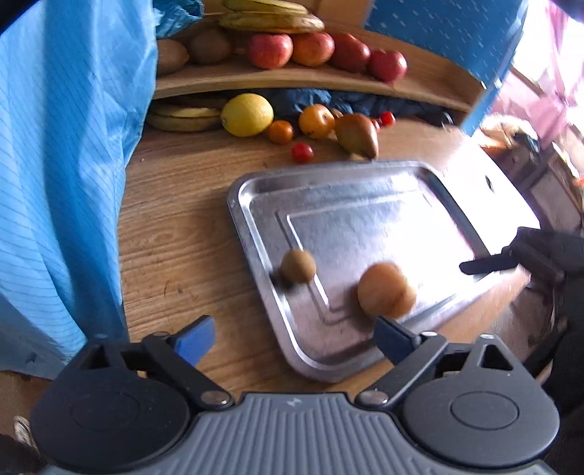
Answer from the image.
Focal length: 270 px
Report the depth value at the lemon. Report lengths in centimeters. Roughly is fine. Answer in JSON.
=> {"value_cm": 28}
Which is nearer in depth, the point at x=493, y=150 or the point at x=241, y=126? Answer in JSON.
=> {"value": "point at x=241, y=126"}
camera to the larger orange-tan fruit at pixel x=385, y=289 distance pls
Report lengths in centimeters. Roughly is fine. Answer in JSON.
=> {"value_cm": 20}
